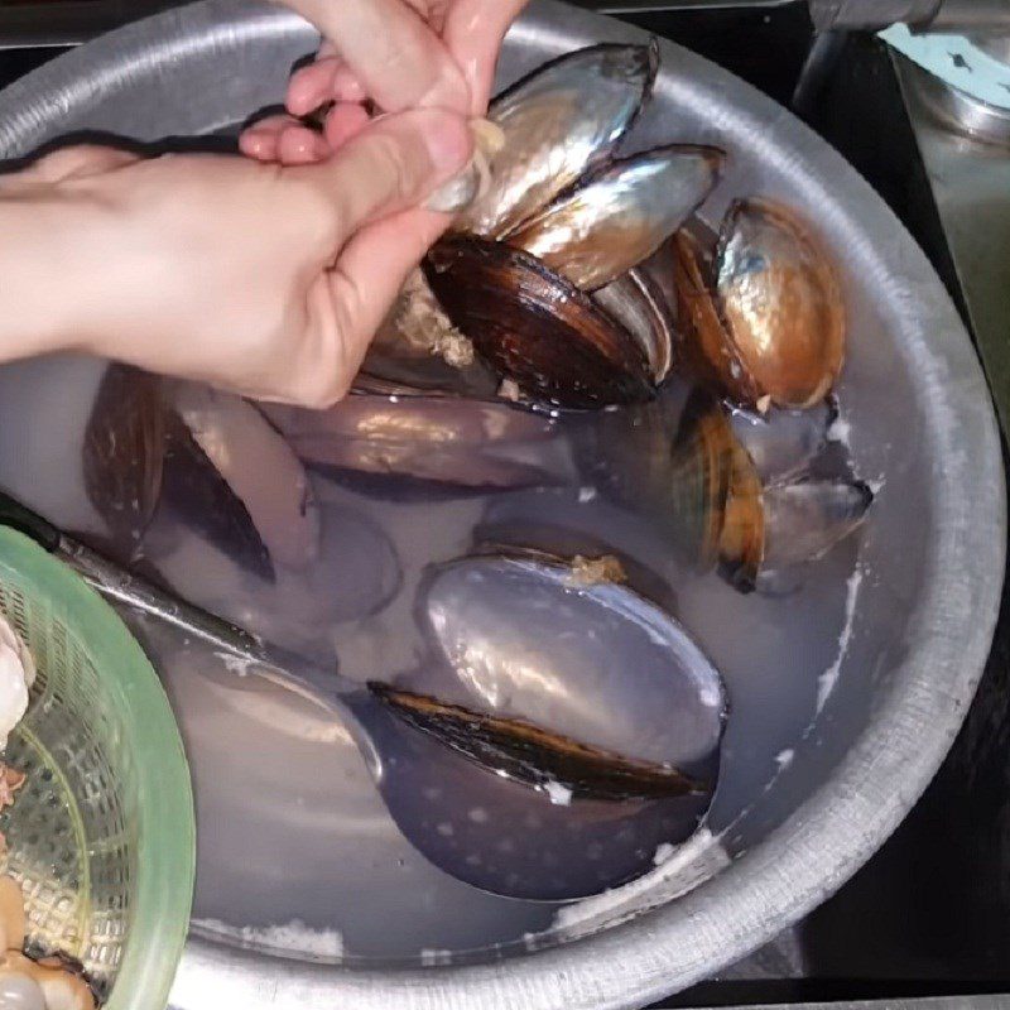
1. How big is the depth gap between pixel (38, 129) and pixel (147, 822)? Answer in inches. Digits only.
4.9
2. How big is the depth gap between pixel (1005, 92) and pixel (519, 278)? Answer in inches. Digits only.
5.8
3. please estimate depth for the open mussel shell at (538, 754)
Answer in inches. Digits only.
29.4
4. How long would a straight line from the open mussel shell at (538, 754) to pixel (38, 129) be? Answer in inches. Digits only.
14.7
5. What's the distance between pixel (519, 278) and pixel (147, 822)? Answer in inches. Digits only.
11.9
